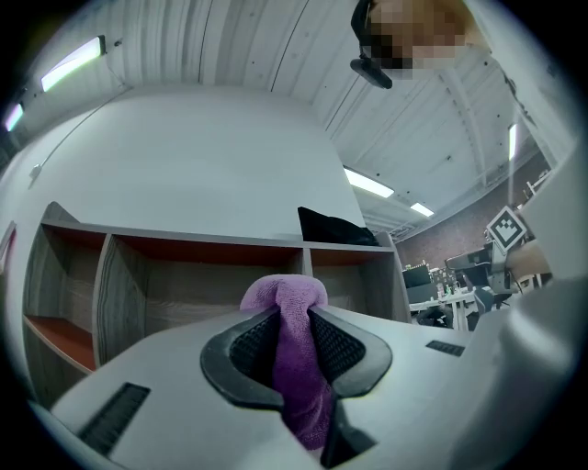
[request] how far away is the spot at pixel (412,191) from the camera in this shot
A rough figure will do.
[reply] About 247 centimeters.
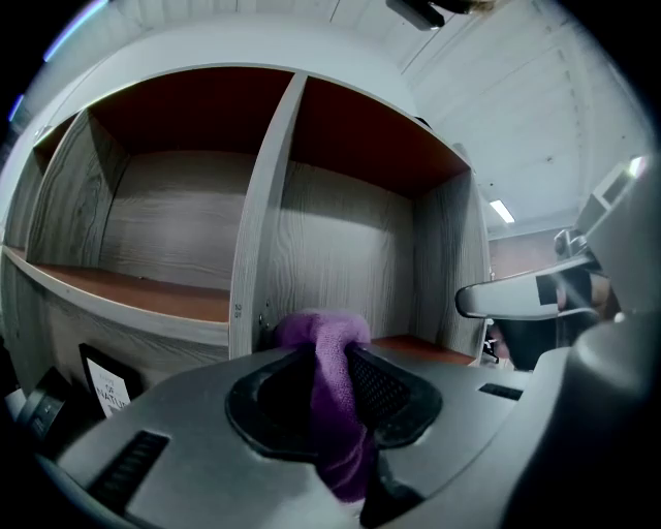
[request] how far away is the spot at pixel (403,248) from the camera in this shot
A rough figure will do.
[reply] About 27 centimeters.
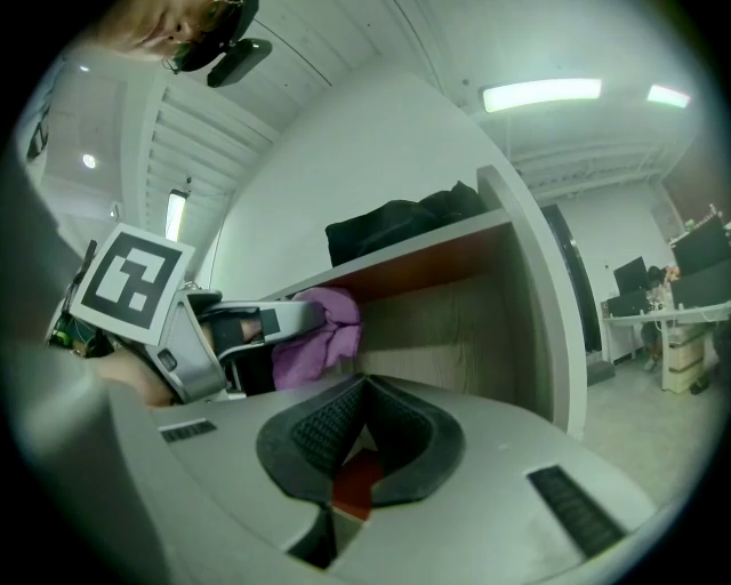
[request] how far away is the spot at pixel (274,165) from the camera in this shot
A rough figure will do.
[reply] About 84 centimeters.
